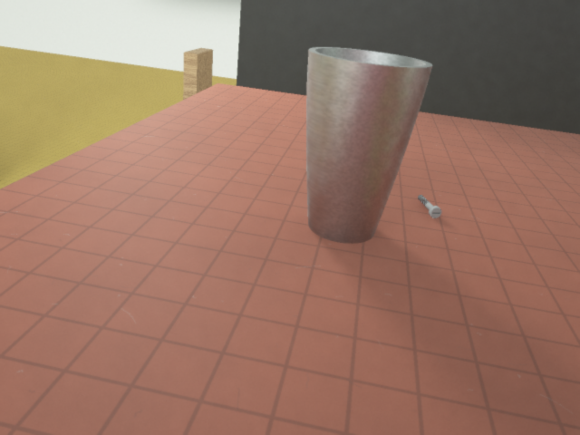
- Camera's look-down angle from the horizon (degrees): 25
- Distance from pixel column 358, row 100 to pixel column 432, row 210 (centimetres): 11.3
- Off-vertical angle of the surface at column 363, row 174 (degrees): 7
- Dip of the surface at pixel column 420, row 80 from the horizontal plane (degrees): 86
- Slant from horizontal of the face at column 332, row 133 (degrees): 84
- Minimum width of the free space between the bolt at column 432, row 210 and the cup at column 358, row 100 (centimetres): 4.4
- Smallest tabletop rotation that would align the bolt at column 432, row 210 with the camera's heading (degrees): 12
